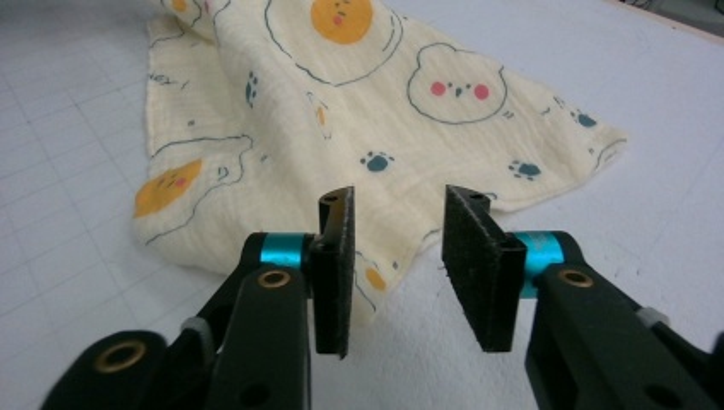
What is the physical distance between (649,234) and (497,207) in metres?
0.071

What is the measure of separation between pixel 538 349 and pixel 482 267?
19 millimetres

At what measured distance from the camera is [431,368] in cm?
13.3

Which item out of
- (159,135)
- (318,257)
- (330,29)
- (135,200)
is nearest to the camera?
(318,257)

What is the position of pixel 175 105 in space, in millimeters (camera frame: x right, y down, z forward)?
(-111, -59, 220)

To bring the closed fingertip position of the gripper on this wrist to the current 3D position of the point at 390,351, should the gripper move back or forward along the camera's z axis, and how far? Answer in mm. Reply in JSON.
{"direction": "forward", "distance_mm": 24}

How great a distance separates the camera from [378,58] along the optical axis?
8.75 inches

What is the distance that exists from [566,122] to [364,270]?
0.488 ft

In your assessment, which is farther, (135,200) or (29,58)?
(29,58)

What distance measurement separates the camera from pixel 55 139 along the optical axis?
19.9cm

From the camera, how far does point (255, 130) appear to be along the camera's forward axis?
193 mm

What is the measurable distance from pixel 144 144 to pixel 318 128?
0.096m

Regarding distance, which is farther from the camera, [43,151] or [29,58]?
[29,58]

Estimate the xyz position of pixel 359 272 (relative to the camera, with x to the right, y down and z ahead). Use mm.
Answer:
(-1, 27, 148)

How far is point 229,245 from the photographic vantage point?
149mm

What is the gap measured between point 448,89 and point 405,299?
12.6 centimetres

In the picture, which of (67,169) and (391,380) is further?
(67,169)

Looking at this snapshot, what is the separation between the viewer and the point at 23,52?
0.822 ft

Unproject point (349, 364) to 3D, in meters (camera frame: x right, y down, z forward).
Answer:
(-0.004, 0.057, 0.133)

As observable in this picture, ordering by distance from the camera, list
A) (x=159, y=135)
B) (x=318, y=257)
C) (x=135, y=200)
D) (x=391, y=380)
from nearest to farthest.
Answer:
(x=318, y=257) < (x=391, y=380) < (x=135, y=200) < (x=159, y=135)

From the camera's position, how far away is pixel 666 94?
246 millimetres

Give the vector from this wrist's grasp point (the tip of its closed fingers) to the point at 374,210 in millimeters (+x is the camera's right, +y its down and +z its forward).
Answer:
(-3, -4, 58)

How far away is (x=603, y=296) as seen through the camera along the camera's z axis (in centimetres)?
6.3

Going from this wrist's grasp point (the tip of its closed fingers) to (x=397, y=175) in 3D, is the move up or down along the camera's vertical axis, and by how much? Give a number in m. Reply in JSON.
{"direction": "up", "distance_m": 0.021}

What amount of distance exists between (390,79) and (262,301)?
0.183m

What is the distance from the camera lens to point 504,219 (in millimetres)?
176

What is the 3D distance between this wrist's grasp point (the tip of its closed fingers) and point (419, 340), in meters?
0.053
